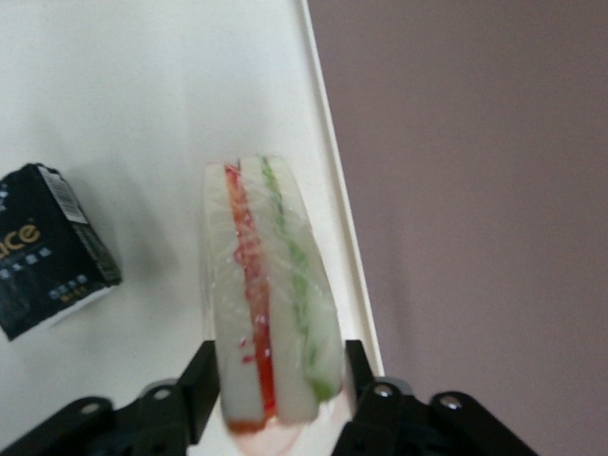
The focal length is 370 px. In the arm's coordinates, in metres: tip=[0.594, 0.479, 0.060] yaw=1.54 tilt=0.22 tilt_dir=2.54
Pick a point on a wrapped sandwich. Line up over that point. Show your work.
Wrapped sandwich: pixel (266, 304)
Spot straight below the gripper: (285, 354)
Error right in the image ~ -0.008 m
Error up in the image ~ 0.026 m
Image right, in the arm's axes = (cos(yaw), sin(yaw)) = (cos(1.54), sin(1.54)) = (0.031, 1.000)
Image up, in the arm's axes = (-sin(yaw), cos(yaw)) = (-1.000, 0.031)
Move = error right * image right + error up * image up = -0.008 * (0.031, 1.000) + 0.026 * (-1.000, 0.031) = (-0.026, -0.007) m
Goal = tip + move = (0.594, 0.479) + (-0.026, -0.007) = (0.568, 0.472) m
Length of the move = sqrt((-0.026)**2 + (-0.007)**2) = 0.027 m
Lined up before the move (within 0.02 m)? 0.027 >= 0.02, so no
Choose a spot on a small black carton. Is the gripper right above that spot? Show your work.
Small black carton: pixel (52, 252)
Spot straight below the gripper: (285, 354)
Error right in the image ~ -0.109 m
Error up in the image ~ 0.046 m
Image right, in the arm's axes = (cos(yaw), sin(yaw)) = (cos(1.54), sin(1.54)) = (0.031, 1.000)
Image up, in the arm's axes = (-sin(yaw), cos(yaw)) = (-1.000, 0.031)
Move = error right * image right + error up * image up = -0.109 * (0.031, 1.000) + 0.046 * (-1.000, 0.031) = (-0.049, -0.108) m
Goal = tip + move = (0.594, 0.479) + (-0.049, -0.108) = (0.545, 0.371) m
Length of the move = sqrt((-0.049)**2 + (-0.108)**2) = 0.119 m
Lined up (within 0.02 m)? 0.119 >= 0.02, so no
